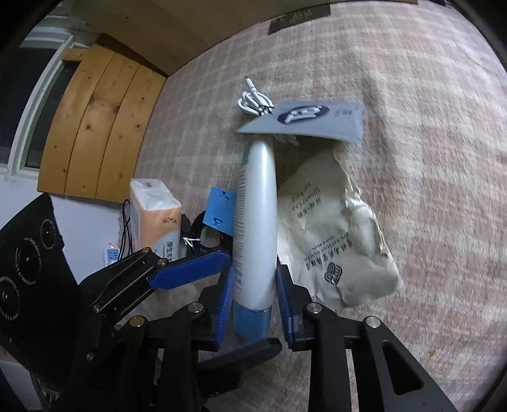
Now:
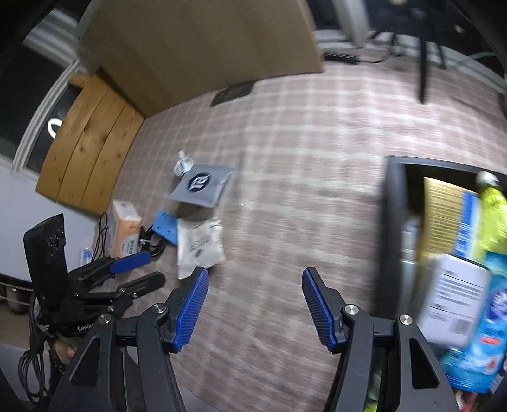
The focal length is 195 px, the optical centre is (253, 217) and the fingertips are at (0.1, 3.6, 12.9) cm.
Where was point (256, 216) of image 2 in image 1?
[428, 190]
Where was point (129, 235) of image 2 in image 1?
[163, 236]
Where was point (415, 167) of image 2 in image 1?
out of view
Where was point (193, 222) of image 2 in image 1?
[291, 202]
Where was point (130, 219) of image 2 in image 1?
[161, 209]
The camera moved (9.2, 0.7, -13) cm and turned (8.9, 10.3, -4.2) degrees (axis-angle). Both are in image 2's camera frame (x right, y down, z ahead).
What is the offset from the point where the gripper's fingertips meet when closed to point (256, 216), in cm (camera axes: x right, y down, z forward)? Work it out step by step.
Match in image 1: (428, 190)
Lens distortion: too large to triangulate
Depth ≈ 23.5 cm
Right of the camera = (x − centre x) × depth ÷ focal length = (256 − 253) × 23.5 ÷ 195 = 0.4 cm
Down from the camera = (y − centre y) × depth ÷ focal length = (216 − 217) × 23.5 ÷ 195 = -0.1 cm
From the fingertips = (right, down, depth) − fingertips = (0.4, -0.1, 23.5) − (0.1, 3.6, 12.9) = (0.3, -3.7, 10.6) cm
Between the fingers? no
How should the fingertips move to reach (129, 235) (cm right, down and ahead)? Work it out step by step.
Match in image 1: (163, 236)
Lens distortion: too large to triangulate
Depth ≈ 28.6 cm
Right of the camera ≈ -21.4 cm
Down from the camera ≈ 3.1 cm
From the fingertips = (right, down, depth) − fingertips = (-21.4, 3.1, 28.6) − (0.1, 3.6, 12.9) = (-21.5, -0.5, 15.7) cm
Between the fingers? no
